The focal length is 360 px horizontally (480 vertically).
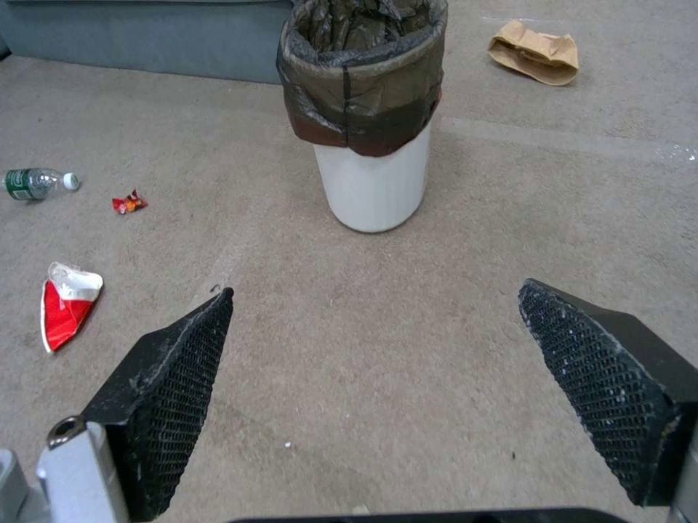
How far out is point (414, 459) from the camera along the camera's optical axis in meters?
0.435

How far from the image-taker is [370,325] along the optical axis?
55.2cm

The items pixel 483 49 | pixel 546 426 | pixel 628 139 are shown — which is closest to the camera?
pixel 546 426

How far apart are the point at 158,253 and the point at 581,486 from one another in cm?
72.5

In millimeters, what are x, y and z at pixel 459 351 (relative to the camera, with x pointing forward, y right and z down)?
(509, 163, 92)

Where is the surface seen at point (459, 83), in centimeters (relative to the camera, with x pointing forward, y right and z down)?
(87.3, 28.0, -34.4)

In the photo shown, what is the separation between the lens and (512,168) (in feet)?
2.271

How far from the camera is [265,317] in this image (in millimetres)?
580

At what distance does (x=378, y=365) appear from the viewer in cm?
51.7

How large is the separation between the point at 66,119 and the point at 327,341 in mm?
1024

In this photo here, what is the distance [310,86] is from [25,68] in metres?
1.432

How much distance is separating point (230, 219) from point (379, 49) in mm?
402

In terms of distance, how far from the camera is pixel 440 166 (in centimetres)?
72.0

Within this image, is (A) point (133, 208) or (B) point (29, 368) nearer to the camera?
(B) point (29, 368)

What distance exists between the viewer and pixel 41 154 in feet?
3.115

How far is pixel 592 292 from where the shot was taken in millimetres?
528

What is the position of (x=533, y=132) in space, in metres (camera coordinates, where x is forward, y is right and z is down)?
(0.742, 0.397, -0.214)

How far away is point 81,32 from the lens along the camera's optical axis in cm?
117.9

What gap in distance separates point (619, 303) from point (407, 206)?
1.124 ft

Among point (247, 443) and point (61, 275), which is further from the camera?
point (61, 275)

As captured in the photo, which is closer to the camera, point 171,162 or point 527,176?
point 527,176

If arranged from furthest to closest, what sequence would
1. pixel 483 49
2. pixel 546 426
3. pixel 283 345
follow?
pixel 483 49 → pixel 283 345 → pixel 546 426

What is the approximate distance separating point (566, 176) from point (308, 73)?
20.06 inches
